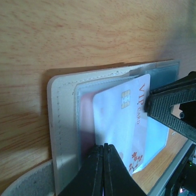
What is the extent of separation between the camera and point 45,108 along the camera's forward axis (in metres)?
0.07

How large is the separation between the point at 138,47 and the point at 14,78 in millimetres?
85

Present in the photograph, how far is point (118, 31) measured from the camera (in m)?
0.09

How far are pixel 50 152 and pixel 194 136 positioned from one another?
0.10 metres

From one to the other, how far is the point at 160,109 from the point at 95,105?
0.06 meters

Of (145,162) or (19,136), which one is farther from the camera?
(145,162)

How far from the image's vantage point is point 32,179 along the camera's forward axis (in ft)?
0.24

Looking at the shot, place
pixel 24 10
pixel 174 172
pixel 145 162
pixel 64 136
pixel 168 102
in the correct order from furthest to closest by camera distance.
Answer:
pixel 174 172 > pixel 145 162 > pixel 168 102 > pixel 64 136 > pixel 24 10

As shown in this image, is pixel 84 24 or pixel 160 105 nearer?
pixel 84 24

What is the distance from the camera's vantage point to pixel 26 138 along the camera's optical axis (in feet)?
0.22

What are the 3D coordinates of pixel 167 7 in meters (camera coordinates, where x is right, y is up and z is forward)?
(0.058, 0.075, 0.130)

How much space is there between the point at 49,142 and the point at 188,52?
207mm

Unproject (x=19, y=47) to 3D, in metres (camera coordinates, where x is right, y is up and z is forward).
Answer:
(-0.027, 0.017, 0.056)

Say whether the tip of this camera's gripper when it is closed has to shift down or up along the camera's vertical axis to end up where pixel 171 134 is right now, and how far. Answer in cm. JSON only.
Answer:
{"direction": "down", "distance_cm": 2.3}

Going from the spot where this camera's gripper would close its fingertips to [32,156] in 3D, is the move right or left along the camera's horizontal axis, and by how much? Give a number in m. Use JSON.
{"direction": "left", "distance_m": 0.032}

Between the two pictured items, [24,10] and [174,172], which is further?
[174,172]

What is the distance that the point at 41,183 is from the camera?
77 millimetres

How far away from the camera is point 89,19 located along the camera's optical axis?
7.4 cm

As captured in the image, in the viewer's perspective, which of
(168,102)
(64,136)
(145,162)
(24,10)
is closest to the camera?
(24,10)

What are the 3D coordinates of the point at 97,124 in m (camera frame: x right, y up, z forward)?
(0.000, -0.015, 0.089)

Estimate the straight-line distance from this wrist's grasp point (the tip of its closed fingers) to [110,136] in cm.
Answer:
1.1

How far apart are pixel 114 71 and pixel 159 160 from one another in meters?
0.19

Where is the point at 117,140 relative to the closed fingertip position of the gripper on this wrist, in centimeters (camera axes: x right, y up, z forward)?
(1.0, 0.5, 1.0)

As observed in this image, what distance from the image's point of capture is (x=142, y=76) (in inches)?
4.39

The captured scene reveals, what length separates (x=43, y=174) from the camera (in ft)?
0.25

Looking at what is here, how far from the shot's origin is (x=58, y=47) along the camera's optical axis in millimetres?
67
